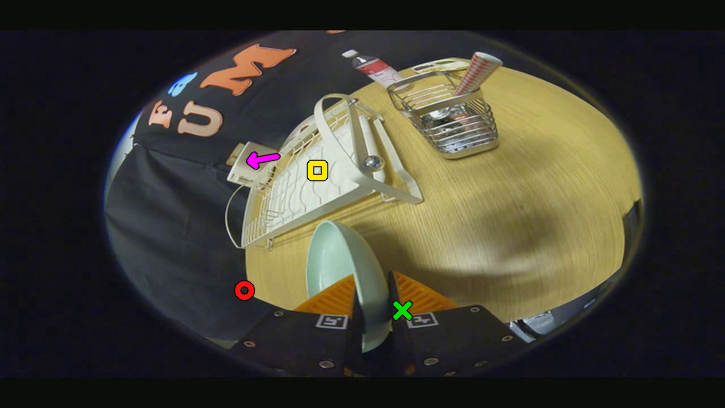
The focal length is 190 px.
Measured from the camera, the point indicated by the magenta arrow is 552 mm away.
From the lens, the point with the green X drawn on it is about 86 mm away.
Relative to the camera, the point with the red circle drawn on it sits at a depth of 846 mm.
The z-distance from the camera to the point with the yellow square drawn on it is 384 mm.
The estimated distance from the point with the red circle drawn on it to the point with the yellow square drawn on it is 1028 mm.
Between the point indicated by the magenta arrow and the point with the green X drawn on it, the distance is 699 mm.
